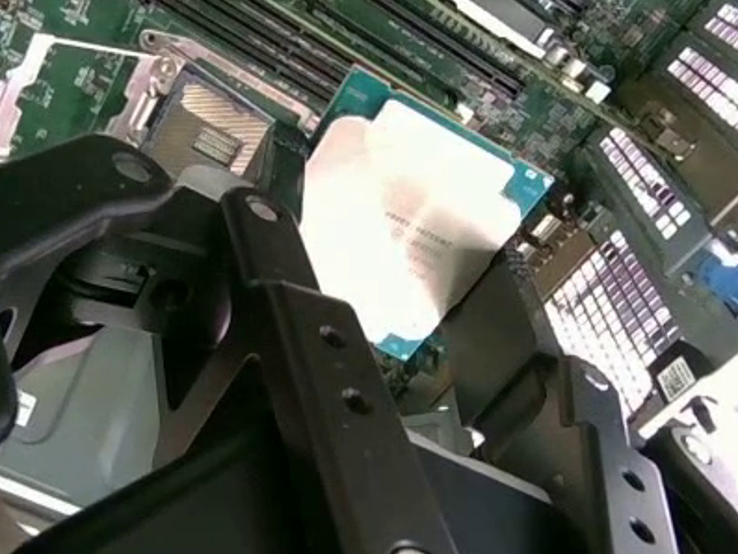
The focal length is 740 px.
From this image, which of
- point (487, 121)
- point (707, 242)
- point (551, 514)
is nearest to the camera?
point (551, 514)

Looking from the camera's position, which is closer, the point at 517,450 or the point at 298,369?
the point at 298,369

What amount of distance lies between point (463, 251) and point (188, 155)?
0.222 metres

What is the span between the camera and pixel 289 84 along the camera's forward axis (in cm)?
32.3

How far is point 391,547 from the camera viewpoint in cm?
6.6

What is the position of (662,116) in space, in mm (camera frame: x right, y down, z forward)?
(113, -62, 292)

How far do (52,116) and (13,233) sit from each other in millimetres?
276

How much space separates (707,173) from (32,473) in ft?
0.862

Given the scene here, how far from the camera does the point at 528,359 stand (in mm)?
130

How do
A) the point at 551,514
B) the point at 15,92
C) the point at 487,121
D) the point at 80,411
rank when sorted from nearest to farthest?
the point at 551,514 → the point at 15,92 → the point at 80,411 → the point at 487,121

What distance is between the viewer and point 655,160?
0.945 feet

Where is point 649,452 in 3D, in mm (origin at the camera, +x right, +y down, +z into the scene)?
(44, 27, 117)

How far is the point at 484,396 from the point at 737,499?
0.043 metres

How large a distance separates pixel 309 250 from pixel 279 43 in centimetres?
19.1

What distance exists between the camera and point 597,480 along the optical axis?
0.094m

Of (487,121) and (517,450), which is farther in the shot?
(487,121)

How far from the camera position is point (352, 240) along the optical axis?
0.482ft

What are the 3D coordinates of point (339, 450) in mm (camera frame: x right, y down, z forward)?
(-3, 17, 73)

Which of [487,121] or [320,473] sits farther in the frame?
[487,121]

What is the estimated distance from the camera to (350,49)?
1.021ft

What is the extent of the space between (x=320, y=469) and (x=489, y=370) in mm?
73

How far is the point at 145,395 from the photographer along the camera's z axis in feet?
1.083

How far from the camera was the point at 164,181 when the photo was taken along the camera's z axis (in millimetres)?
109
